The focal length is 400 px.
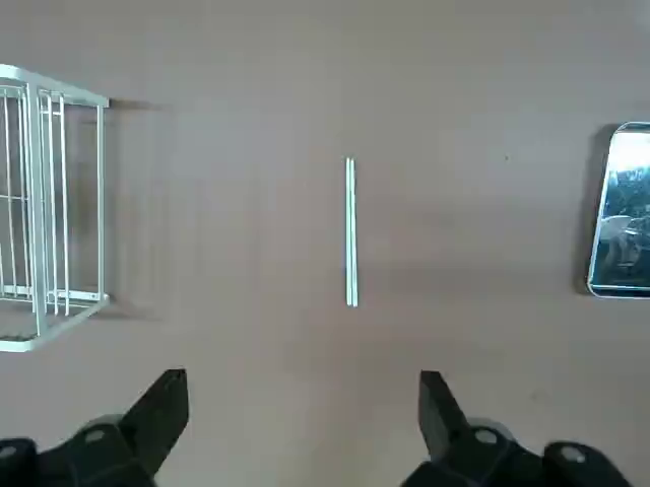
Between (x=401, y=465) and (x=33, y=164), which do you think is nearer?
(x=33, y=164)

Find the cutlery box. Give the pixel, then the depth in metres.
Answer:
[622, 213], 0.595 metres

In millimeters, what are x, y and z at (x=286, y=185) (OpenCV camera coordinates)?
(-60, -97, 596)

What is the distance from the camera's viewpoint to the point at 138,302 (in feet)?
2.055

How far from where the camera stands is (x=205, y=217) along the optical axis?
0.604 metres

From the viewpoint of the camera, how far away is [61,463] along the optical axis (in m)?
0.094

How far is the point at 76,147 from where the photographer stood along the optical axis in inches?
22.99

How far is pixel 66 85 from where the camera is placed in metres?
0.485

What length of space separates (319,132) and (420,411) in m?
0.505

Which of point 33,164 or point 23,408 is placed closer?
point 33,164

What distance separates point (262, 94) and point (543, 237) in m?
0.480

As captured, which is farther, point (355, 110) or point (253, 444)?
point (253, 444)

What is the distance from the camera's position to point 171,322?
63.2 centimetres

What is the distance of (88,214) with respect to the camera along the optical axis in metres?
0.601

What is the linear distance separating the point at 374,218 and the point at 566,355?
1.281 ft

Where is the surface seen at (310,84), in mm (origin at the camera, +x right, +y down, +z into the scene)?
(-24, -240, 572)

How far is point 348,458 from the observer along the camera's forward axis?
2.200 ft

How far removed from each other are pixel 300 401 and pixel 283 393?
30mm
